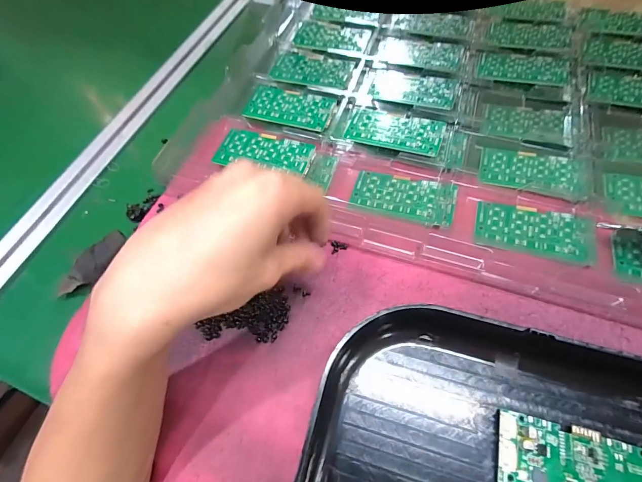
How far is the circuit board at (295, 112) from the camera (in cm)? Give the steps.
Opposite edges: (250, 99), (331, 116)
Physical size: about 9.0 cm
Size in pixels = sqrt((331 - 250)^2 + (116 - 99)^2) = 83 px
Focal length: about 330 px
Distance from the camera = focal length * physical size / size in pixels = 330 * 9.0 / 83 = 35.8 cm
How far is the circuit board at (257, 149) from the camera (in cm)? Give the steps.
Opposite edges: (219, 145), (313, 157)
Physical size: about 9.3 cm
Size in pixels = sqrt((313 - 219)^2 + (157 - 145)^2) = 95 px
Distance from the camera = focal length * physical size / size in pixels = 330 * 9.3 / 95 = 32.3 cm
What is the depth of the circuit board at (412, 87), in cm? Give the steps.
Opposite edges: (370, 83), (455, 95)
Physical size: about 9.6 cm
Size in pixels = sqrt((455 - 370)^2 + (95 - 83)^2) = 86 px
Distance from the camera = focal length * physical size / size in pixels = 330 * 9.6 / 86 = 36.8 cm
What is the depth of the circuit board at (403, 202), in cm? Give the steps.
Opposite edges: (352, 190), (454, 206)
Physical size: about 9.7 cm
Size in pixels = sqrt((454 - 352)^2 + (206 - 190)^2) = 103 px
Distance from the camera = focal length * physical size / size in pixels = 330 * 9.7 / 103 = 31.1 cm
